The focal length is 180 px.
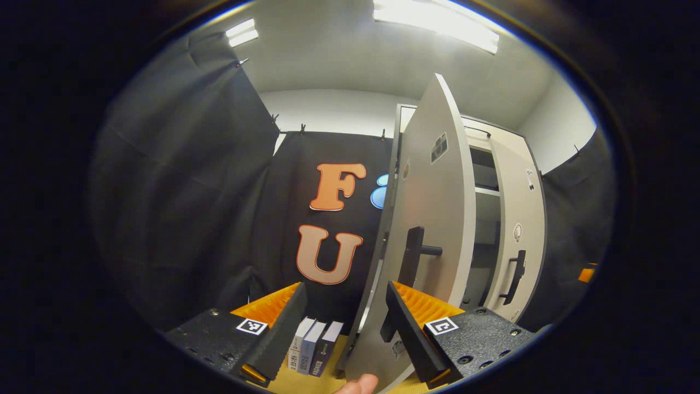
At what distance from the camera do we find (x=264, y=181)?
86.0 centimetres

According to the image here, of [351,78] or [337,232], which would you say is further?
[351,78]

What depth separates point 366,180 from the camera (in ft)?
2.826

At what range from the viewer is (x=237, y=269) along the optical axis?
24.26 inches

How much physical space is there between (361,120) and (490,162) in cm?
159.2

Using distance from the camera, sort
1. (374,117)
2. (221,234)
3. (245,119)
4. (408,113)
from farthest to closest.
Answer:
(374,117) → (245,119) → (221,234) → (408,113)

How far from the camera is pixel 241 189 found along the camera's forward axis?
0.696 meters

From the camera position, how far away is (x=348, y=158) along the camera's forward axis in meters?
0.919

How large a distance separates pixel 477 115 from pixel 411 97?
1.015 meters

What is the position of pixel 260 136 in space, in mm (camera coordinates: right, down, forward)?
(-486, -394, 815)

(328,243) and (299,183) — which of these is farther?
(299,183)

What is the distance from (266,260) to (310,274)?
0.229 meters

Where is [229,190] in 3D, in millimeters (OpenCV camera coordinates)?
(-503, -46, 614)

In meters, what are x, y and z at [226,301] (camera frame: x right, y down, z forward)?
(-0.519, 0.490, 0.484)

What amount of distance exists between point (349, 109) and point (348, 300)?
2059 mm

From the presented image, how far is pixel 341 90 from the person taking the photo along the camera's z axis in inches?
77.05

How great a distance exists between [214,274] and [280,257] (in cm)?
34.8

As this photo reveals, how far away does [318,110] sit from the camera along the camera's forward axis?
1.842 meters

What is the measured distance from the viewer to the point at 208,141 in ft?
1.507

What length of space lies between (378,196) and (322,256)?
1.347 feet

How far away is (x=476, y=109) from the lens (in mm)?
1581

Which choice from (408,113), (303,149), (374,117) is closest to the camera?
(408,113)

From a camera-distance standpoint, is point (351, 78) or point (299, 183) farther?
point (351, 78)
